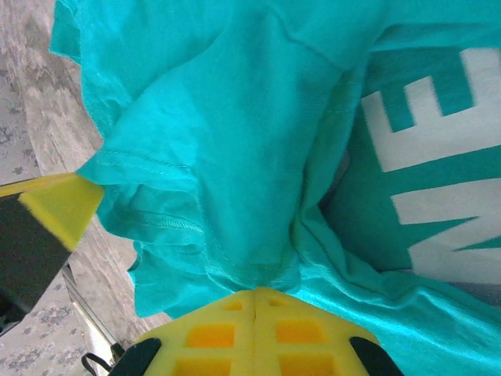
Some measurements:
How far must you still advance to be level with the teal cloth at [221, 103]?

around 1 inch

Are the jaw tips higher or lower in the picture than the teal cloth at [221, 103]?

lower

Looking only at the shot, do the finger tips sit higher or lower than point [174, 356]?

higher

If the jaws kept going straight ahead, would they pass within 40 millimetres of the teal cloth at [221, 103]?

nope

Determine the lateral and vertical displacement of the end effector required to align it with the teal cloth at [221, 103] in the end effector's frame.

10 millimetres to the left, then 56 millimetres up

